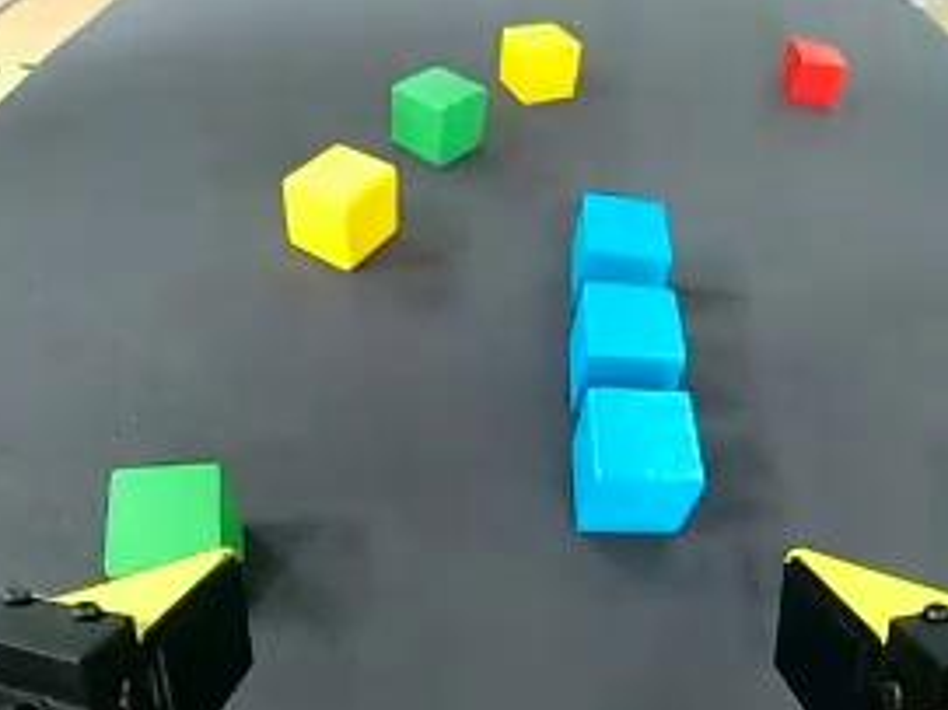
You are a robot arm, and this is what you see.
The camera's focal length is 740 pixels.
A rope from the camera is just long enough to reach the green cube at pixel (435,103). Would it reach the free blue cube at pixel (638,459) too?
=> yes
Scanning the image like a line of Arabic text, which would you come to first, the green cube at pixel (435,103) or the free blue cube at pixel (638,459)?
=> the free blue cube
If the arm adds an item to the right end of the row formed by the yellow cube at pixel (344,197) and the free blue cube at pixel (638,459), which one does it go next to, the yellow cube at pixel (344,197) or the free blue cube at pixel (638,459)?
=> the free blue cube
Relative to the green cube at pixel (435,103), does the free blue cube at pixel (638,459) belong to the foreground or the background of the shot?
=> the foreground
